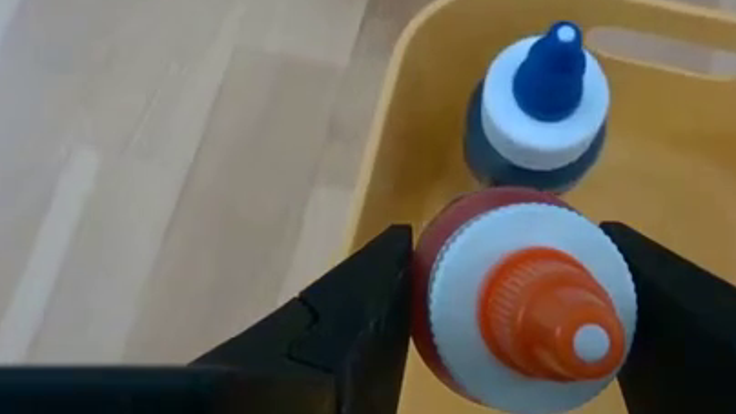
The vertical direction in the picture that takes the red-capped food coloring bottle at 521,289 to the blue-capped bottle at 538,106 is up.
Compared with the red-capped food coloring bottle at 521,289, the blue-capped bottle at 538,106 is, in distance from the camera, farther.
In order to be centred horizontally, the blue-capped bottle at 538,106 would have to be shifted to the left.
